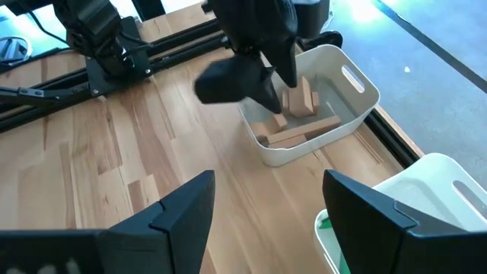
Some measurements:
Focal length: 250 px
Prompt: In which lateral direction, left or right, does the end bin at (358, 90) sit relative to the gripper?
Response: Right.

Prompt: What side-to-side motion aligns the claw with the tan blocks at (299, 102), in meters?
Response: Right by 0.07 m.

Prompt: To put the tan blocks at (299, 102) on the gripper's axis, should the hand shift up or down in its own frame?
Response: Down.

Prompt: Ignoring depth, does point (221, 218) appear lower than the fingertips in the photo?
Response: Yes.

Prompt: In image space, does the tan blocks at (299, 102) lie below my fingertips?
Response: No.

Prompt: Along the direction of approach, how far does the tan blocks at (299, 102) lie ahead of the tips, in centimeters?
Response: 30 cm.

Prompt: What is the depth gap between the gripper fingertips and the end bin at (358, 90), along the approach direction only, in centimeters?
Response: 30 cm.

